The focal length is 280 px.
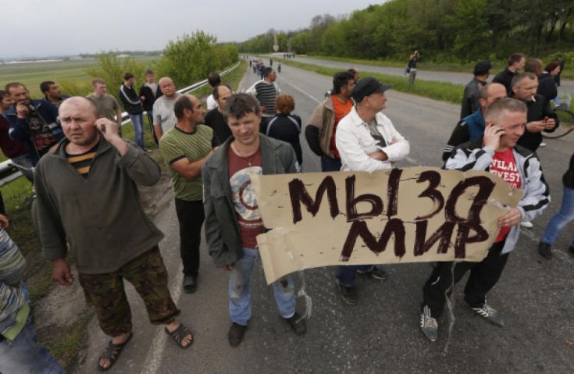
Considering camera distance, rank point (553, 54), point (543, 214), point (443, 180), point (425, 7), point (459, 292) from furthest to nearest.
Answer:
point (425, 7) → point (553, 54) → point (543, 214) → point (459, 292) → point (443, 180)

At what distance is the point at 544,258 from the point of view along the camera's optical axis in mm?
3275

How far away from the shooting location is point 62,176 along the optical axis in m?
1.87

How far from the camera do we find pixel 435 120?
32.8 feet

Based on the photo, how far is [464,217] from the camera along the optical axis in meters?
2.08

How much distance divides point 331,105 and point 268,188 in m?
2.21

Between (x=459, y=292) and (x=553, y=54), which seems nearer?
(x=459, y=292)

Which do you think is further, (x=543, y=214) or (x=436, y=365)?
(x=543, y=214)

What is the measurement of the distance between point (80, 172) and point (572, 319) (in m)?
4.18

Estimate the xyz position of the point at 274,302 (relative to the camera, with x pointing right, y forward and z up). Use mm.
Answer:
(-130, 2949, -1206)

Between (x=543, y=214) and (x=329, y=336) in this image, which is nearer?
(x=329, y=336)

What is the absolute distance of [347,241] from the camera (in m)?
2.16

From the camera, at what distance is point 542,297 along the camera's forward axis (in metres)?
2.74

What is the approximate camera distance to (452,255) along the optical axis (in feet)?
7.22

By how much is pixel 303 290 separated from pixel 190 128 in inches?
74.0

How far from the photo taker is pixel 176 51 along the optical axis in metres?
24.0

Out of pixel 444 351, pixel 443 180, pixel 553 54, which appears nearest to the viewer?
pixel 443 180

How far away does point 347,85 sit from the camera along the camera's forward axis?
148 inches

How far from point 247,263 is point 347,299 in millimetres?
1148

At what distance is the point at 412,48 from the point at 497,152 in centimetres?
5461

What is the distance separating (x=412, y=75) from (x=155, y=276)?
19.0 metres

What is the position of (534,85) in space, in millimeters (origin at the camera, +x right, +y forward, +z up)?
(2793, 3189, 1145)

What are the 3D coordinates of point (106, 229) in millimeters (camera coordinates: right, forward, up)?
(-1285, 2014, -306)
